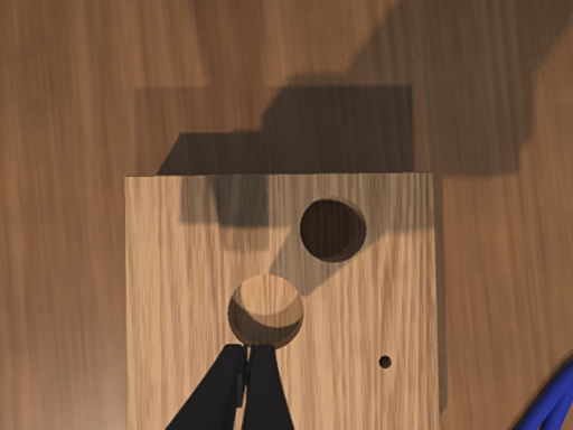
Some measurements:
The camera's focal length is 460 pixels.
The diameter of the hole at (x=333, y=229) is 1 in.
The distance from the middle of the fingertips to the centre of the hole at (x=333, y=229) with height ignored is 2 in.
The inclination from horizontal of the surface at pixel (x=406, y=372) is 0°.
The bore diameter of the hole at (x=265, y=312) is 1 in.
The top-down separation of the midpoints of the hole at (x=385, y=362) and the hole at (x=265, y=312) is 2 in.
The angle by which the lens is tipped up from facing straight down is 2°.
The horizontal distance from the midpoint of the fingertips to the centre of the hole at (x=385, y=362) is 2 in.
